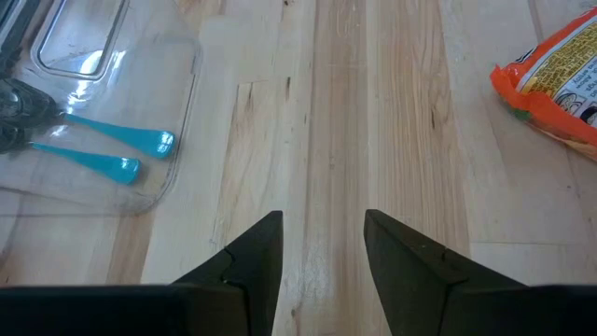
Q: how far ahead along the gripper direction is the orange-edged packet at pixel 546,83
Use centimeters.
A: Around 3.5 cm to go.
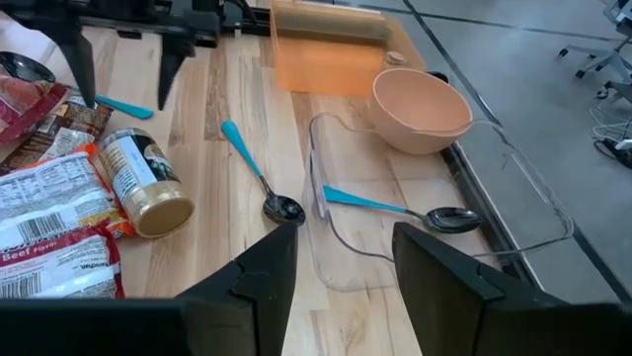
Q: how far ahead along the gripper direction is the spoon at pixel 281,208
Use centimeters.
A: Around 23.4 cm to go.
